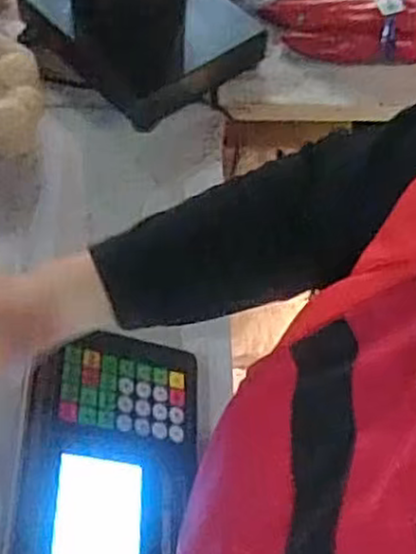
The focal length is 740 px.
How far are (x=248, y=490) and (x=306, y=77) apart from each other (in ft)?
2.373

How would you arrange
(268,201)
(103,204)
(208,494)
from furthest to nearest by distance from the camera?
(103,204) → (268,201) → (208,494)

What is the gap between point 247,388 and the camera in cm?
38.2

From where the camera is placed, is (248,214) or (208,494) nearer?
(208,494)

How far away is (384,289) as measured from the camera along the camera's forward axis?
307 millimetres

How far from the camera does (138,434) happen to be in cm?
63.3

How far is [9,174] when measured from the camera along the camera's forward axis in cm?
85.5

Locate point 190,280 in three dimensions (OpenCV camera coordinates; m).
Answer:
(-0.011, 0.002, 0.496)

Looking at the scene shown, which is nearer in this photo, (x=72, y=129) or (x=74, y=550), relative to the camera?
(x=74, y=550)

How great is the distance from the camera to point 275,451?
330 millimetres

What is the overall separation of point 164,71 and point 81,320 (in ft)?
1.888

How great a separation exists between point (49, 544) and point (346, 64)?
69.4 cm

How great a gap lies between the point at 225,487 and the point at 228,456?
0.052 ft

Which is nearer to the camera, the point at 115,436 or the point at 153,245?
the point at 153,245

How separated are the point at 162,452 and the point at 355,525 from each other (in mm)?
390

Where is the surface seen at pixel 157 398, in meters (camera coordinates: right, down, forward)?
(-0.044, 0.107, 0.661)

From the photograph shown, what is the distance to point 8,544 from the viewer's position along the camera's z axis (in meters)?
0.520

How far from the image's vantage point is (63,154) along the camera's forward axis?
881 mm

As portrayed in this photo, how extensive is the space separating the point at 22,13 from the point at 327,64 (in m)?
0.418

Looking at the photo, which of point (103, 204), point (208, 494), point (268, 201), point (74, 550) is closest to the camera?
point (208, 494)

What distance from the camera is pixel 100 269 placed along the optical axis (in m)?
0.483

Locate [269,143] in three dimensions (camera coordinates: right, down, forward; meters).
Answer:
(0.086, -0.184, 1.009)

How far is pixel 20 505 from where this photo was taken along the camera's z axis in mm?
540
